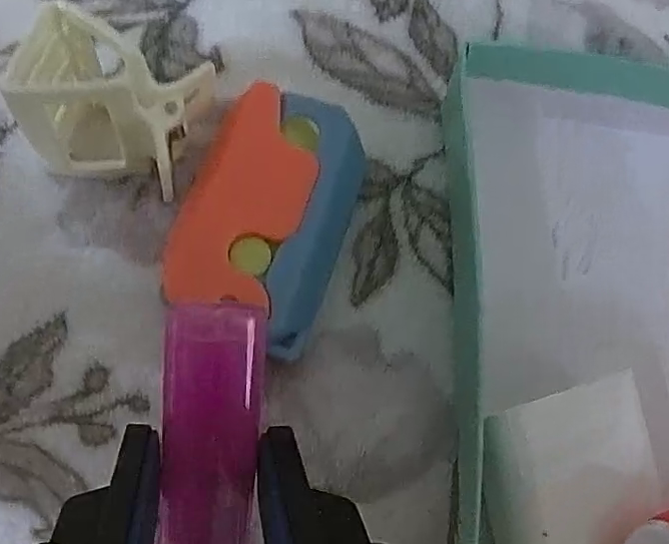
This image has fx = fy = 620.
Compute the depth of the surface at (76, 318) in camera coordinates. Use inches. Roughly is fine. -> 6
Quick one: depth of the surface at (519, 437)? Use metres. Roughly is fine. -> 0.13
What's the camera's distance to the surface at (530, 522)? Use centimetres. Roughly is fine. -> 13
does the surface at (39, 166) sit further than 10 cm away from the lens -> Yes
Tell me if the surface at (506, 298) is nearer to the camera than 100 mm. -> No
